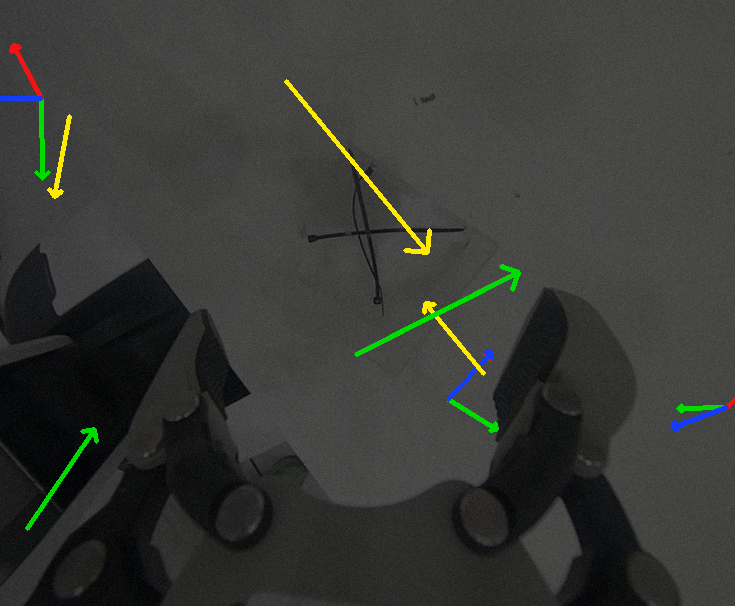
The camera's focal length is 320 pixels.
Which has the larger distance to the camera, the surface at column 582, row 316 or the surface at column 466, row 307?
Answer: surface at column 466, row 307
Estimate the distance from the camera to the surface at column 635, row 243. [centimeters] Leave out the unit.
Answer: 19.2
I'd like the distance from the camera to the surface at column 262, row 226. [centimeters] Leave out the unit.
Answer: 21.2
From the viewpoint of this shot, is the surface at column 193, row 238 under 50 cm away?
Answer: Yes
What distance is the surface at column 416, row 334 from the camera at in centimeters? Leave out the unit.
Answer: 22.5
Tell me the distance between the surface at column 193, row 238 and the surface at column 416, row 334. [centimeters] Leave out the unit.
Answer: 17.0
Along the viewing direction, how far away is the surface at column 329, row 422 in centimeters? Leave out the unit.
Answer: 25.6
